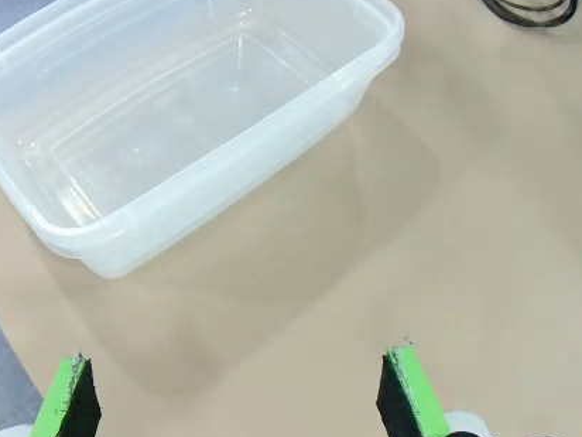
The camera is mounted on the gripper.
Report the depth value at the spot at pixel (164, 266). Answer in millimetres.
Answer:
398 millimetres
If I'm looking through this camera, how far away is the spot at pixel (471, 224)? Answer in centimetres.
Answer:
45.3 centimetres
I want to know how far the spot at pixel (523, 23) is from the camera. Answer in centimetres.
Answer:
60.4 centimetres
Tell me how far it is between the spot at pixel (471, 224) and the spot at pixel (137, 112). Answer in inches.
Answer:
12.8 inches
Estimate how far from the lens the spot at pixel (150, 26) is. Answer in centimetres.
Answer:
48.6 centimetres
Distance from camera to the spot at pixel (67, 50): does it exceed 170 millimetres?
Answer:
yep
